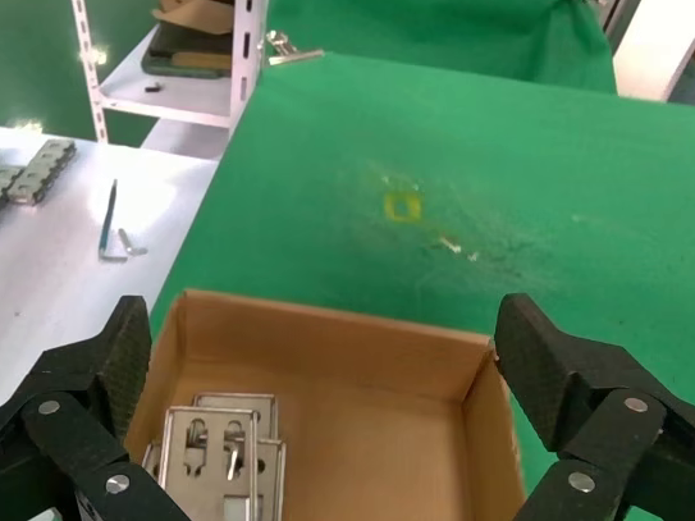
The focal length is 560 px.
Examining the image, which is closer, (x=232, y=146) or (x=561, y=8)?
(x=232, y=146)

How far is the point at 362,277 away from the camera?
0.409 m

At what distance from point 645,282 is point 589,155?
0.184 metres

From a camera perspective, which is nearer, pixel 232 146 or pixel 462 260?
pixel 462 260

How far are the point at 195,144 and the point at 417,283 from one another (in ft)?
4.569

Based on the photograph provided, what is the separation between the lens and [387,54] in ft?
3.724

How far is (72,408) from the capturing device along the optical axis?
98 millimetres

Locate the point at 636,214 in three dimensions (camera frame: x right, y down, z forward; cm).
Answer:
(25.5, -4.1, 52.9)

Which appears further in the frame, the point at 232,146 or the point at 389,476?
the point at 232,146

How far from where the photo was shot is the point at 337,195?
1.563 feet

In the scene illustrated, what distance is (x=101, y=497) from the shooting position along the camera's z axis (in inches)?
3.04

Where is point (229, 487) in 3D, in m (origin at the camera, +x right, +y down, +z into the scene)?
(-0.058, 0.111, 0.263)

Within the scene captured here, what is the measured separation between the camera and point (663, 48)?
162.2cm

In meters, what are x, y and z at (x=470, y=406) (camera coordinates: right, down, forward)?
(0.070, 0.085, 0.331)

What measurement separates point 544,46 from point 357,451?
105.5 cm

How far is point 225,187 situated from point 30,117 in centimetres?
159.9

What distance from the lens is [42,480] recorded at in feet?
0.315

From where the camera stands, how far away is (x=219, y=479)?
0.265 metres

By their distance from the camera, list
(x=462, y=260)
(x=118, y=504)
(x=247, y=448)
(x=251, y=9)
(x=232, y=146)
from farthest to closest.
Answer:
(x=251, y=9), (x=232, y=146), (x=462, y=260), (x=247, y=448), (x=118, y=504)

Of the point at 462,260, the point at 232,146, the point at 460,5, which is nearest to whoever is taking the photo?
the point at 462,260

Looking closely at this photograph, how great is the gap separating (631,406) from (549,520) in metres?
0.040

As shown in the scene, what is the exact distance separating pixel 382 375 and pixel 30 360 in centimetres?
28.1

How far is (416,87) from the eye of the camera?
2.143 feet
